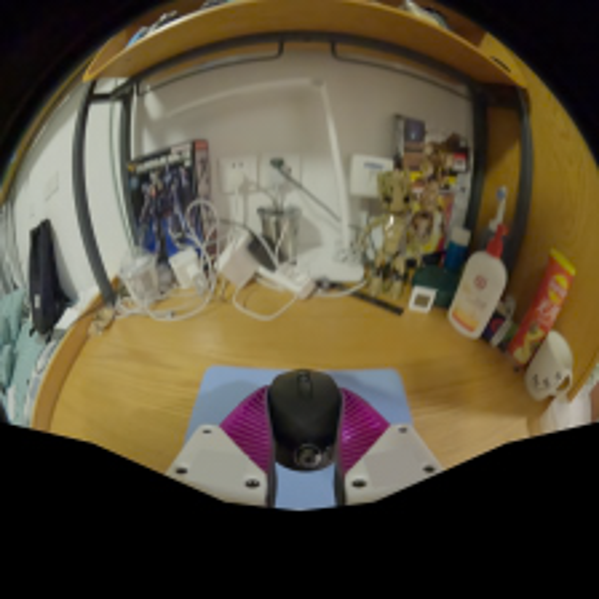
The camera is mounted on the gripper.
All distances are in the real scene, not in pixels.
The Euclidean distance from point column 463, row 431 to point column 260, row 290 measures 424 mm.
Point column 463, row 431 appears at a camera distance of 200 mm.
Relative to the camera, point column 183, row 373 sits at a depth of 291 mm.
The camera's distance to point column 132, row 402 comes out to 238 mm.
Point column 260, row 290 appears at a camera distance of 454 mm.
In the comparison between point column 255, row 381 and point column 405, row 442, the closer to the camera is point column 405, row 442.
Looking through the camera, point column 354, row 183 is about 432 mm away.
